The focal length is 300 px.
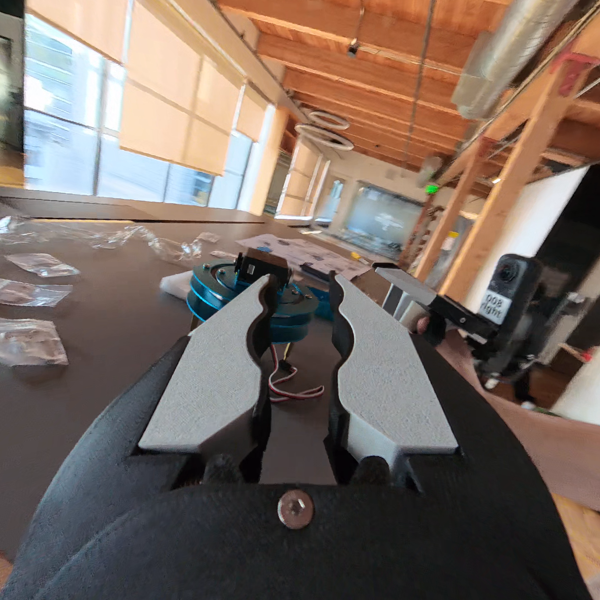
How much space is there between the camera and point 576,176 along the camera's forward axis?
423.3cm

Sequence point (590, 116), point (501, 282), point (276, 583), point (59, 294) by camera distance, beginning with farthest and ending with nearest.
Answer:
point (590, 116) → point (501, 282) → point (59, 294) → point (276, 583)

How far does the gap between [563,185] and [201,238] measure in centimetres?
593.3

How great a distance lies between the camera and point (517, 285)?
316 millimetres

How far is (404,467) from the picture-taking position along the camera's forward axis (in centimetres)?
6.1

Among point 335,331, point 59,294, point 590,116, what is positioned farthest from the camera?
point 590,116

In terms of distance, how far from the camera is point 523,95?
294.3 cm

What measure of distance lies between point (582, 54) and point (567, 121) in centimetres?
250.2

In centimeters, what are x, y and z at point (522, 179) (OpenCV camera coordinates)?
(188.8, -101.0, 249.0)

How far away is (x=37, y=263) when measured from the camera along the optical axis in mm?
325

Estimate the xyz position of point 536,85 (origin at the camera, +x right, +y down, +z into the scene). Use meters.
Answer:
(2.185, -1.969, 2.719)

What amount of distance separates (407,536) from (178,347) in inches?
2.89

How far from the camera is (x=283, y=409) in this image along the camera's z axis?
0.245 metres

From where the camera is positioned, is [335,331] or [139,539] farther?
[335,331]

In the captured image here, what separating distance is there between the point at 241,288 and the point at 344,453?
0.501 ft

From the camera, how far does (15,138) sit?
2423 mm

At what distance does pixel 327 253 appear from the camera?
993mm

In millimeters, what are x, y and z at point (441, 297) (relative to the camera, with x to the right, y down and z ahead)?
(142, -2, 294)

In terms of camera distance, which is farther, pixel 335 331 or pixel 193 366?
pixel 335 331

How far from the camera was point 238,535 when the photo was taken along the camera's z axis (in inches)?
1.84

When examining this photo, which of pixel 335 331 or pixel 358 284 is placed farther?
pixel 358 284

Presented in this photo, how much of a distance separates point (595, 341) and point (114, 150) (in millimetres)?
7491

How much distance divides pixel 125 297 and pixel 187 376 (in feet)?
0.959
